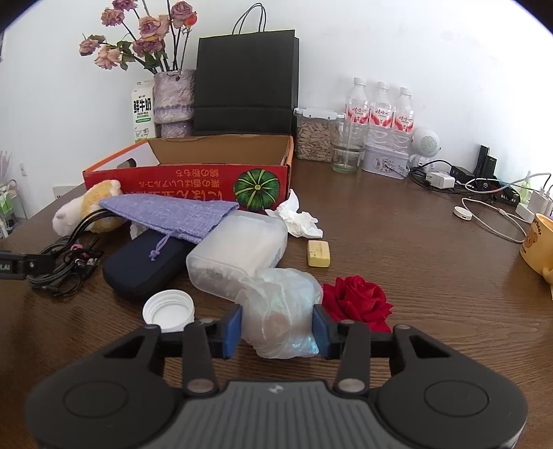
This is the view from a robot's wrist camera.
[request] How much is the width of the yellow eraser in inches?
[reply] I'd say 0.9 in.
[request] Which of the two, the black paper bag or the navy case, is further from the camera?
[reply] Probably the black paper bag.
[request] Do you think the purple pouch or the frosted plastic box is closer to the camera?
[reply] The frosted plastic box is closest.
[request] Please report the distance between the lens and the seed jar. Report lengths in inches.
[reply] 21.8 in or so.
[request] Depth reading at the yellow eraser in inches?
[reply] Somewhere near 9.9 in.
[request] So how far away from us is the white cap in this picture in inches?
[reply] The camera is 7.1 in from the white cap.
